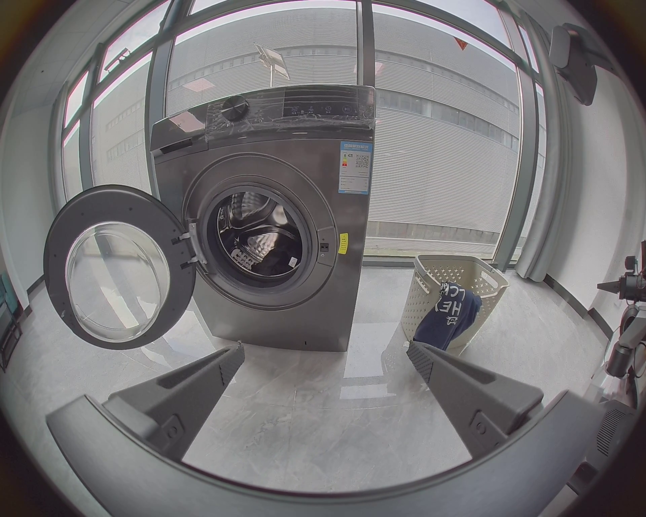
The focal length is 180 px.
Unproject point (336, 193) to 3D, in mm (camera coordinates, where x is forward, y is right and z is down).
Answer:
(372, 31, -142)

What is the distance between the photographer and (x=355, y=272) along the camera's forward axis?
0.47 metres

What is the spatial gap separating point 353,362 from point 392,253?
0.95 metres

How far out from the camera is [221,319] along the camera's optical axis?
59.9cm

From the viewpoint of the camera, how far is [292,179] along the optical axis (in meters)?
0.37

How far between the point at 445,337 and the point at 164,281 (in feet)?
2.77

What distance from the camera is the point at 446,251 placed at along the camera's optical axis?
1325mm

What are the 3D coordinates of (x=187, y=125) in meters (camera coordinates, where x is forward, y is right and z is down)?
(0.288, -0.324, -0.318)

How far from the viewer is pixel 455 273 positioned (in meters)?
0.72

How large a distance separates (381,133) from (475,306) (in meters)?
1.09

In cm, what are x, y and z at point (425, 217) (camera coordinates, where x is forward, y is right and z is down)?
(120.1, 78.4, -30.8)

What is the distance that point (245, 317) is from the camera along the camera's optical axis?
22.86 inches

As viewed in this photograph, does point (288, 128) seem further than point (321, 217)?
No

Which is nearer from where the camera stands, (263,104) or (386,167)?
(263,104)

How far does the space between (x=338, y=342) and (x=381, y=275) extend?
2.271 ft

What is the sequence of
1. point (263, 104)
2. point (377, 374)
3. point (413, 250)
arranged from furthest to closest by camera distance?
1. point (413, 250)
2. point (377, 374)
3. point (263, 104)

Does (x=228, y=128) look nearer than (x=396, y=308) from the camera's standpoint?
Yes

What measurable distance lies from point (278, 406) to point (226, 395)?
7.54 inches

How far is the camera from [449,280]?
73.5cm

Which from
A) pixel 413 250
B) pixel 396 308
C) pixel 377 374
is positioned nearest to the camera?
pixel 377 374

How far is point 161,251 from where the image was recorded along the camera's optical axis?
1.182 feet

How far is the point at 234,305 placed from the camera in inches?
21.87

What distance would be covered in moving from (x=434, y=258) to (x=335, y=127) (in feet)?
2.17
